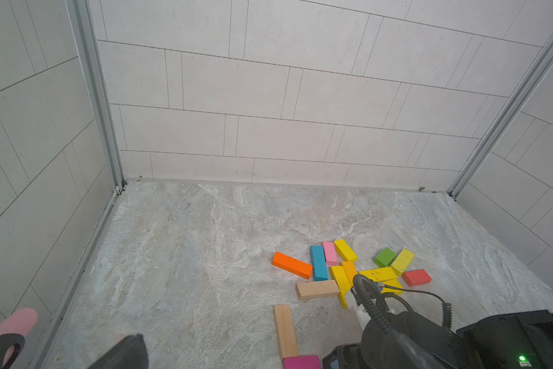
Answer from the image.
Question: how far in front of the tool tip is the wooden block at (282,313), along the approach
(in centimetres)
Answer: Close to 26.4 centimetres.

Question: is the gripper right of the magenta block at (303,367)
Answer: No.

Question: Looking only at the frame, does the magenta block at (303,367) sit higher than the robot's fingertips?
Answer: No.

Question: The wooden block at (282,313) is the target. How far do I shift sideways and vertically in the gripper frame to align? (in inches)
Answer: In the end effector's frame, pointing the fingers straight at the wooden block at (282,313) calls for a shift of 1.2 inches right and 11.6 inches down.

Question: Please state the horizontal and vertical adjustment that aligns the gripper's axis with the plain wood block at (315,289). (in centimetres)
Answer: It's 10.0 centimetres right and 29.6 centimetres down in the gripper's frame.

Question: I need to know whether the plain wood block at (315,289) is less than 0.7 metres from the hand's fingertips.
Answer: Yes.

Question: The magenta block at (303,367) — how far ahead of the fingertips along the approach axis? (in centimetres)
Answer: Looks like 18.5 centimetres.

